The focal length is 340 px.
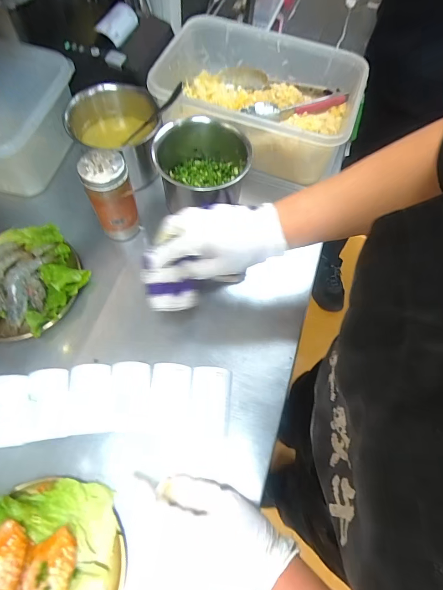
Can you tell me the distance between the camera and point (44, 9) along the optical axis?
684 millimetres

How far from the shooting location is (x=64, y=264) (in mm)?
480

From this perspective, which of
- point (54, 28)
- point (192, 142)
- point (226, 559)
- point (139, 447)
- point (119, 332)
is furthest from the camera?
point (54, 28)

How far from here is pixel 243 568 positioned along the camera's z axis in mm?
304

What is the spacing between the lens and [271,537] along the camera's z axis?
30.4 cm

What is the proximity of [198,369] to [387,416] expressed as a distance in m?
0.286

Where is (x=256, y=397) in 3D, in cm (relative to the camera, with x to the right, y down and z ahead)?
(4.4, 12.9, 42.3)

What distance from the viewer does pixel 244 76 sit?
0.608m

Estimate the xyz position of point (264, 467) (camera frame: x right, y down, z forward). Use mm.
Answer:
(49, 198, 388)

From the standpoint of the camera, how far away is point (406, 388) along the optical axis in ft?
0.512

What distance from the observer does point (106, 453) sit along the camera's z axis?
38.4 cm

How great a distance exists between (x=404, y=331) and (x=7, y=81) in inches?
25.84

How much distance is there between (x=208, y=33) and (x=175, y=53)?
0.235 ft

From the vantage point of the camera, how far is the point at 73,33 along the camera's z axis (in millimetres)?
717

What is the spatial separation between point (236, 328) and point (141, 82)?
0.410m

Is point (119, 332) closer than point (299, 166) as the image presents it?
Yes

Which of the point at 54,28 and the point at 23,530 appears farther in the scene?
the point at 54,28

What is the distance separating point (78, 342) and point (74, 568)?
9.33 inches

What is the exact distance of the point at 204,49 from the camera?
1.991 feet

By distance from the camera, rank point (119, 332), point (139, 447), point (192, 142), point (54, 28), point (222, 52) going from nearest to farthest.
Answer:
point (139, 447) < point (119, 332) < point (192, 142) < point (222, 52) < point (54, 28)

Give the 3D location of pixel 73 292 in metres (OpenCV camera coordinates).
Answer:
(-0.196, -0.003, 0.448)

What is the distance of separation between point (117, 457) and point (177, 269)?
0.225 m

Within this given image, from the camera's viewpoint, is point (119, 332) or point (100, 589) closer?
point (100, 589)
